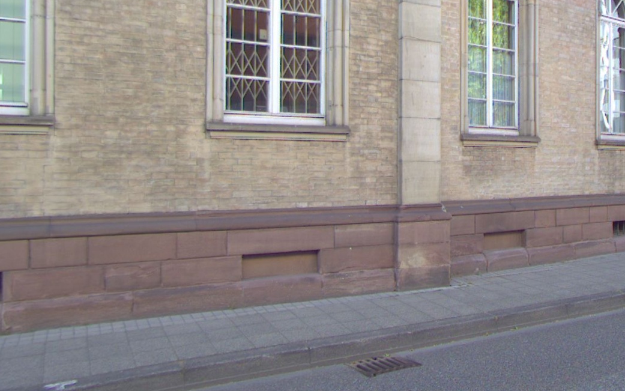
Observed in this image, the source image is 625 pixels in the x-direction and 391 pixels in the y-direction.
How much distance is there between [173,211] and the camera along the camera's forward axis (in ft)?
19.9

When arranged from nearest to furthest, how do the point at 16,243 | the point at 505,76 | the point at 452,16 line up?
the point at 16,243 < the point at 452,16 < the point at 505,76

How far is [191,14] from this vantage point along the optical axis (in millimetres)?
6034

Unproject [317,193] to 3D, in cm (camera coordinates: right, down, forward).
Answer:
(7, -2, 659)

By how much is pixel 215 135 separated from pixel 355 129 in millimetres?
1557

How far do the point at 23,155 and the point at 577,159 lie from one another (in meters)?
7.45

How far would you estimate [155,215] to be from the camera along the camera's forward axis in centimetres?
607

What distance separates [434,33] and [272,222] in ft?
10.1

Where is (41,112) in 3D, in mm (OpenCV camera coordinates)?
(-2367, -724, 5633)

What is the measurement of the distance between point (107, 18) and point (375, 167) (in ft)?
10.2

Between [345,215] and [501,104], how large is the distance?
3409 mm

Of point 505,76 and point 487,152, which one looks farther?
point 505,76

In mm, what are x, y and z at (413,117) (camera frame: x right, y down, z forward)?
(1190, -884, 6843)

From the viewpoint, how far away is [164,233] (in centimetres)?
600

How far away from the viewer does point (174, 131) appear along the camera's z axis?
608 centimetres

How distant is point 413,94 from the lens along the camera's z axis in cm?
684

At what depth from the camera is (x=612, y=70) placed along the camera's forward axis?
9.84 meters

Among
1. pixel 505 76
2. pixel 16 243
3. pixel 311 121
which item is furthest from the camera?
pixel 505 76

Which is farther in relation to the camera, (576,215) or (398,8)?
(576,215)

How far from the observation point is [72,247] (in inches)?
227

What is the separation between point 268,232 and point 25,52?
2726 mm

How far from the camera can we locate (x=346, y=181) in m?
6.72

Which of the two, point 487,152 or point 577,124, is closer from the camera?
point 487,152
